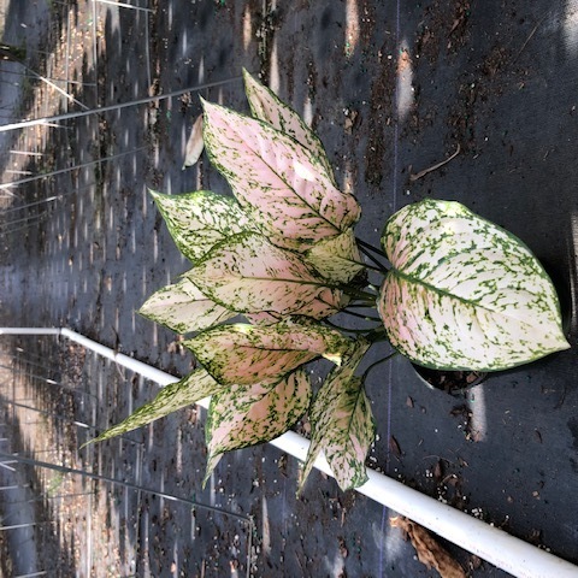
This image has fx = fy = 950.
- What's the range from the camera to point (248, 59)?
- Point (248, 59) sits about 195.2 centimeters away.
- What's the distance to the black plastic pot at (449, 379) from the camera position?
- Roughly 132.5 centimeters.
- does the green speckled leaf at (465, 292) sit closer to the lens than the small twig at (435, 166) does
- Yep.
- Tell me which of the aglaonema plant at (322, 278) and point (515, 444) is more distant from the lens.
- Point (515, 444) is farther.
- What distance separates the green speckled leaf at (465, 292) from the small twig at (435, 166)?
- That's roughly 53.4 centimeters.
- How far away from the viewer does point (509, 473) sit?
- That's 132.4 centimeters.
